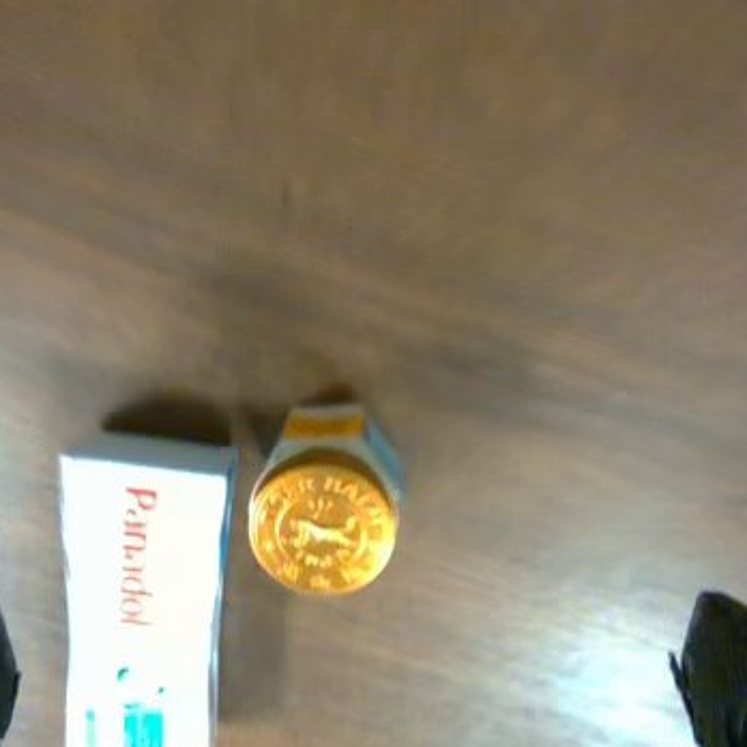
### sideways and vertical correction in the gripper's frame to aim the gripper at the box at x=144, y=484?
left: 6.1 cm; down: 4.4 cm

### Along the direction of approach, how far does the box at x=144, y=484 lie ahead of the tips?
10.2 cm

